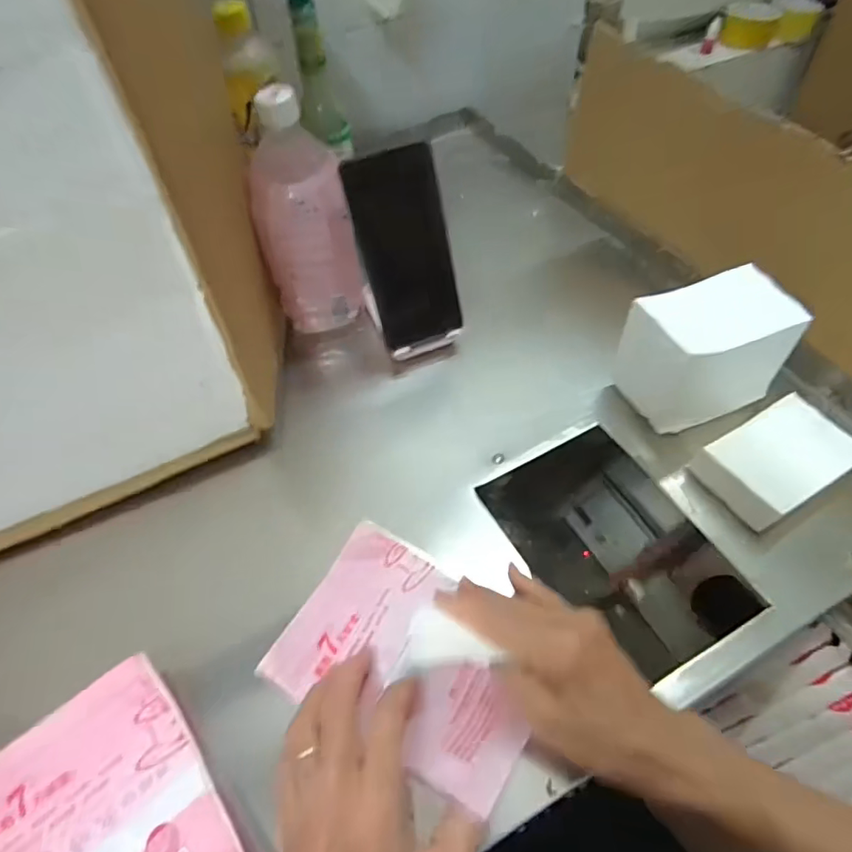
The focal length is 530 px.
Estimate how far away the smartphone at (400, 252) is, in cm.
45.9
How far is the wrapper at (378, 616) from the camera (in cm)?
33.7
